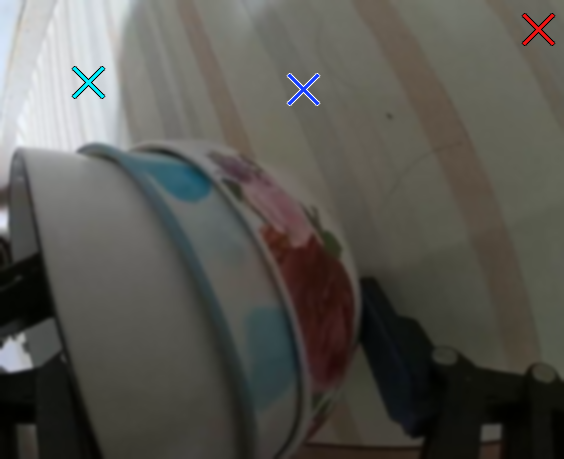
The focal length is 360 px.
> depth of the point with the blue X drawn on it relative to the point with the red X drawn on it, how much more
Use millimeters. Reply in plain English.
Along the optical axis, the point with the blue X drawn on it is offset behind the point with the red X drawn on it by 56 mm.
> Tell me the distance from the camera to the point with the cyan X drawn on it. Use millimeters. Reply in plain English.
Measured from the camera, the point with the cyan X drawn on it is 252 mm away.
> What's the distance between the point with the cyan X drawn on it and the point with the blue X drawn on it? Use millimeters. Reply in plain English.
Taking depth into account, the point with the cyan X drawn on it and the point with the blue X drawn on it are 224 mm apart.
